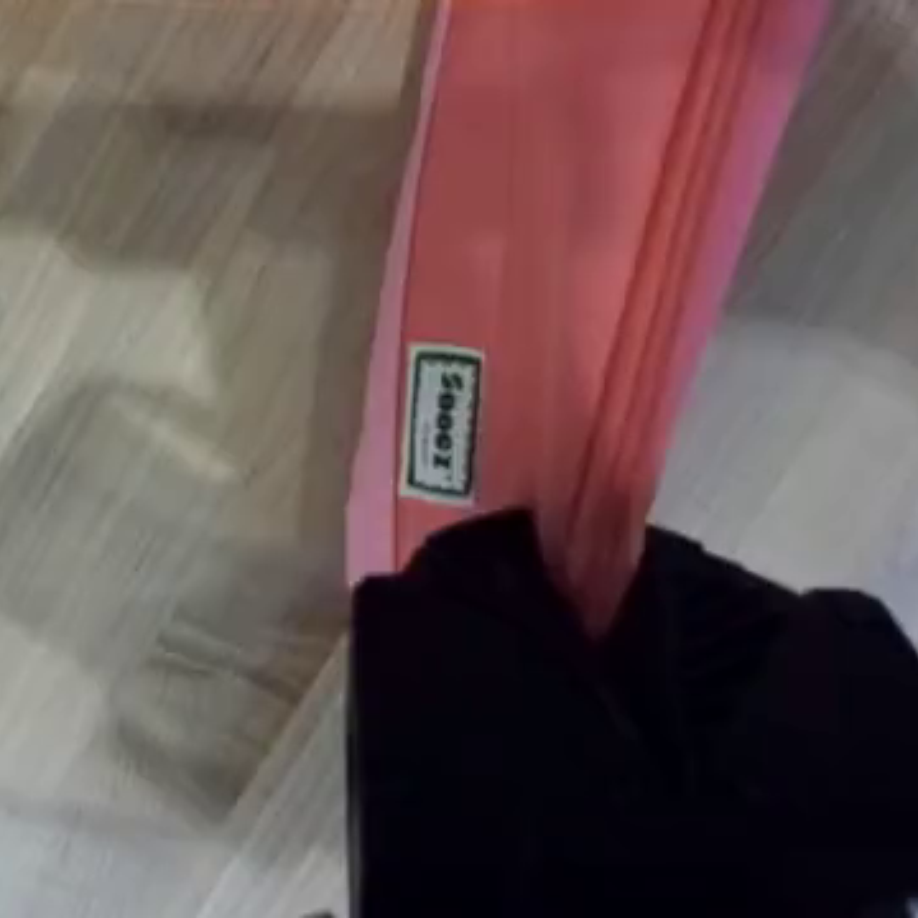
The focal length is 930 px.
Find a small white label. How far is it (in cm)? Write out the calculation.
Pixel: (444, 424)
Endpoints: (438, 500), (445, 345)
Size in the image = √((445 - 438)² + (500 - 345)²) = 155 px
Real size ≈ 3.4 cm
Distance from the camera = focal length × real size / size in the image = 930 × 3.4 / 155 = 20.4 cm
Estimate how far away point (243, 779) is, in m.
0.269
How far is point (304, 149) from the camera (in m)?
0.241
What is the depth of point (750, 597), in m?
0.153
